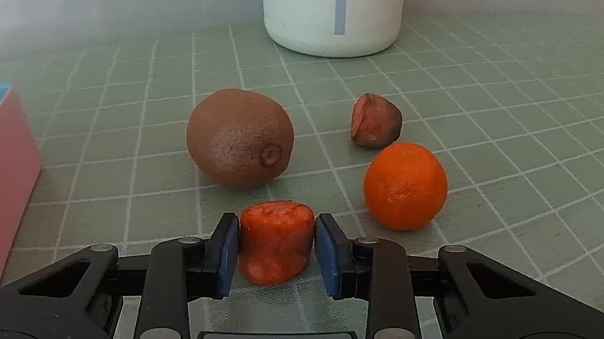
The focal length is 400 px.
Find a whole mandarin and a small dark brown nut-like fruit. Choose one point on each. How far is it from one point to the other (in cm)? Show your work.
Whole mandarin: pixel (405, 186), depth ≈ 16.0 cm
Small dark brown nut-like fruit: pixel (375, 127), depth ≈ 20.9 cm
Offset across the image ≈ 2.4 cm
Depth offset = 20.9 - 16.0 = 4.9 cm
Distance = √(offset across the image² + depth offset²) = √(2.4² + 4.9²) = 5.5 cm
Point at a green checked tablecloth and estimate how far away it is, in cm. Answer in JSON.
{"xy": [545, 132], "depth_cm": 23.2}
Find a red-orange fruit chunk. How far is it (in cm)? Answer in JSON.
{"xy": [277, 240], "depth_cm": 13.4}
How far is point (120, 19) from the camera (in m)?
0.392
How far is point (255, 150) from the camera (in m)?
0.176
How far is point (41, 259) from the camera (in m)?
0.158
